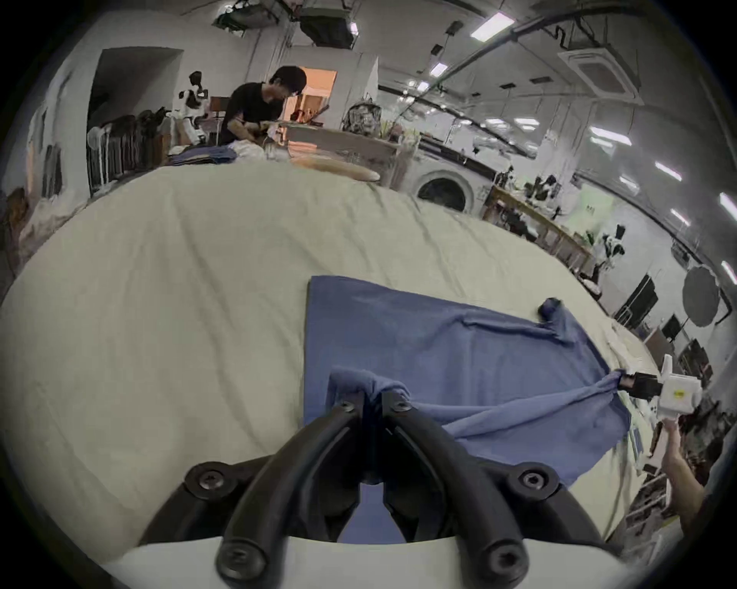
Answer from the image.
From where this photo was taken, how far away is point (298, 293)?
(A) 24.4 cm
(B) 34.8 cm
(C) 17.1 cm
A
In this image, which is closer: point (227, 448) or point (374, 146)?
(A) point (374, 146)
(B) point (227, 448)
B
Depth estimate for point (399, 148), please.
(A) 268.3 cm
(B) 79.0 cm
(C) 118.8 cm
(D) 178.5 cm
C
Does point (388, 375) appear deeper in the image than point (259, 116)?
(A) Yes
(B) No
B
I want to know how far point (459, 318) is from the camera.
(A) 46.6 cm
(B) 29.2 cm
B
